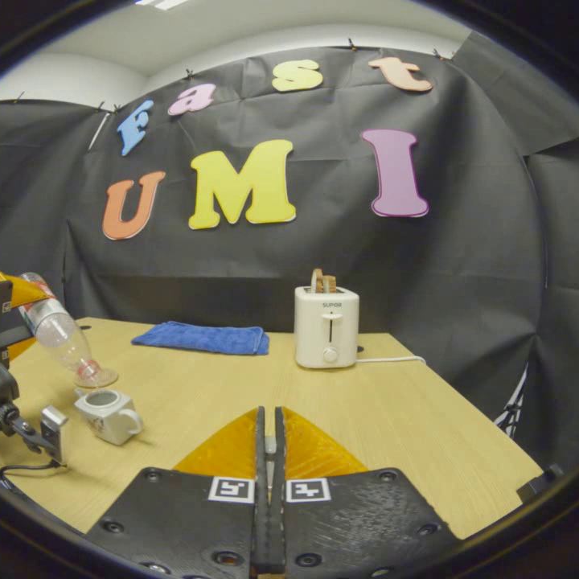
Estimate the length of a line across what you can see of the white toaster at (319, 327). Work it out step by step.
Physical span ≈ 12.2 cm
Opposite edges: (294, 327), (357, 327)
Span in the image = 357 − 294 = 63 px
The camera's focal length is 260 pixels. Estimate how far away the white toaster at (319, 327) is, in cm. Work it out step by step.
Distance = focal length × physical span / span in the image = 260 × 12.2 / 63 = 50.3 cm
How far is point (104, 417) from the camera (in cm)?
19.3
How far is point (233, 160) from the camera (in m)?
0.72
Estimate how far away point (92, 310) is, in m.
0.94
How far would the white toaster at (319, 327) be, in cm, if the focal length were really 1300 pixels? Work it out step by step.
Distance = focal length × physical span / span in the image = 1300 × 12.2 / 63 = 251.7 cm
